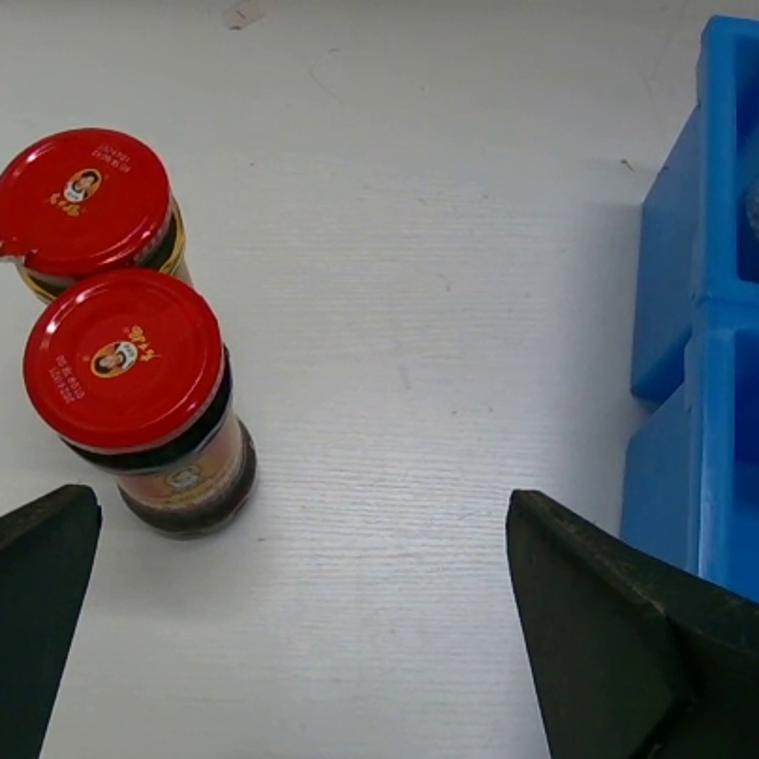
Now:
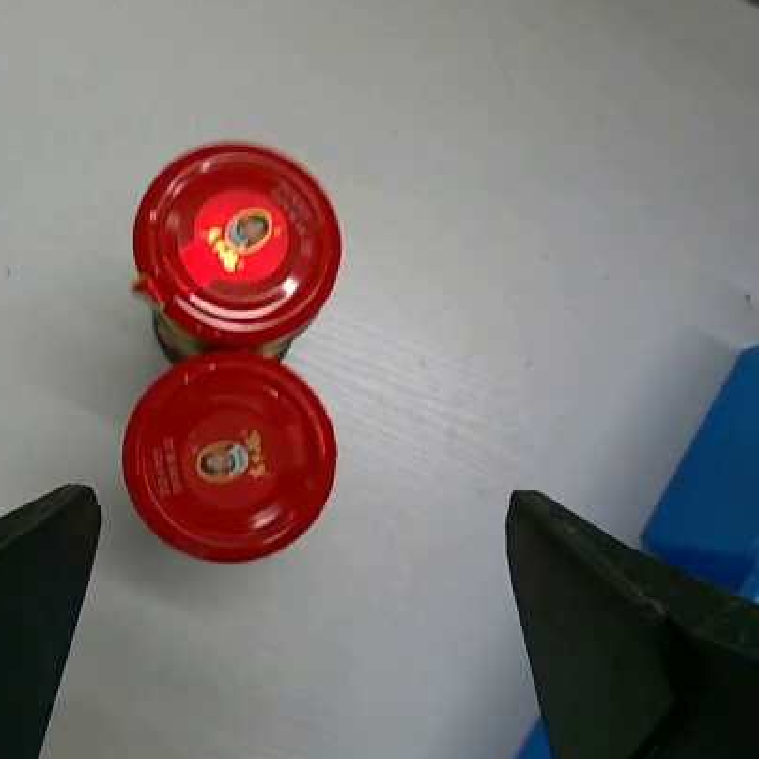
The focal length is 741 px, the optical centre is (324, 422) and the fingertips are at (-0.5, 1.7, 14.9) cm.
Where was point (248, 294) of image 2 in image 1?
[96, 227]
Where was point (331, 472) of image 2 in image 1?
[217, 335]
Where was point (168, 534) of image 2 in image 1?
[81, 435]
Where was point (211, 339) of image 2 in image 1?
[74, 271]
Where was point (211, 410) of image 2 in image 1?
[91, 323]
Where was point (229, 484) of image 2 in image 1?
[125, 374]
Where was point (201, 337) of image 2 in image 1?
[66, 272]
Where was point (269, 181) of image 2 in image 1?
[89, 147]
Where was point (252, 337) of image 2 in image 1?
[111, 258]
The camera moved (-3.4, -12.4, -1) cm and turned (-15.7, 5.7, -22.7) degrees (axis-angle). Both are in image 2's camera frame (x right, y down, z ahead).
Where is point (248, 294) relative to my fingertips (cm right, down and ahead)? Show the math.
Same point in image 1: (96, 227)
Lens distortion: small
With the camera's turn undone = (96, 227) rotated by (15.7, -5.7, 22.7) degrees = (131, -127)
Parallax in y = -127 - 294 = -421 px
Pixels from centre = -127 - 422 = -549 px
Depth = (focal length × move down - pixels from centre × move ahead) / parallax = (741 × (-12.4) - (-549) × (-1)) / (-421) = (-9188.4 - 549) / (-421) = -9737.4 / (-421) = 23.1 cm
Right of the camera = (x - centre x) × depth / focal length = (248 - 324) × 23.1 / 741 = -2.4 cm
Down from the camera = (y - centre y) × depth / focal length = (294 - 422) × 23.1 / 741 = -4.0 cm
Offset = (right, down, depth) - fingertips = (-2.4, -4.0, 23.1) - (-0.5, 1.7, 14.9) = (-1.9, -5.7, 8.2) cm
If I closed now, would that point be between the fingertips? no
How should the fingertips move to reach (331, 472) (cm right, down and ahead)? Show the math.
Same point in image 1: (217, 335)
Lens distortion: small
With the camera's turn undone = (217, 335) rotated by (15.7, -5.7, 22.7) degrees = (219, 63)
Parallax in y = 63 - 472 = -409 px
Pixels from centre = 63 - 422 = -359 px
Depth = (focal length × move down - pixels from centre × move ahead) / parallax = (741 × (-12.4) - (-359) × (-1)) / (-409) = (-9188.4 - 359) / (-409) = -9547.4 / (-409) = 23.3 cm
Right of the camera = (x - centre x) × depth / focal length = (331 - 324) × 23.3 / 741 = 0.2 cm
Down from the camera = (y - centre y) × depth / focal length = (472 - 422) × 23.3 / 741 = 1.6 cm
Offset = (right, down, depth) - fingertips = (0.2, 1.6, 23.3) - (-0.5, 1.7, 14.9) = (0.7, -0.1, 8.4) cm
If I closed now, would that point be between the fingertips? no
